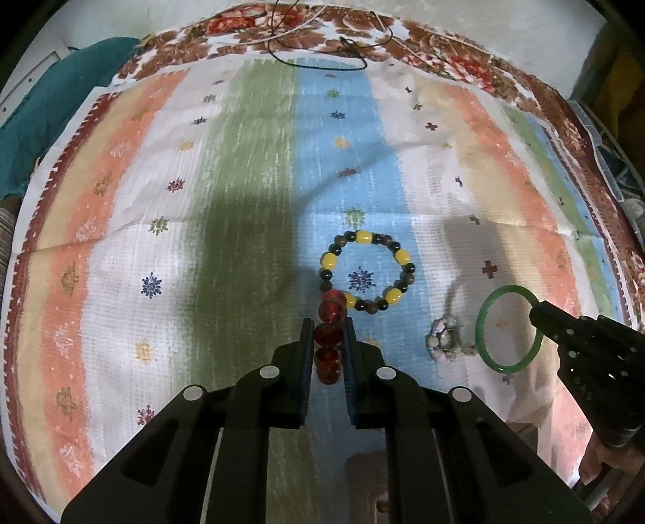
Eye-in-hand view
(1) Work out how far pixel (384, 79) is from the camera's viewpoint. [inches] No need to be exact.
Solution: 14 in
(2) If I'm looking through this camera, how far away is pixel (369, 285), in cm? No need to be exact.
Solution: 20 cm
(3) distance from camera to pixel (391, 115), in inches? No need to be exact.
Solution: 12 in
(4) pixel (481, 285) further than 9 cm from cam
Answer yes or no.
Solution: yes
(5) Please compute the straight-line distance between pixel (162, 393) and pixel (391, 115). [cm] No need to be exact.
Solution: 42 cm
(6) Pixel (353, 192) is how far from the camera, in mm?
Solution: 235 mm
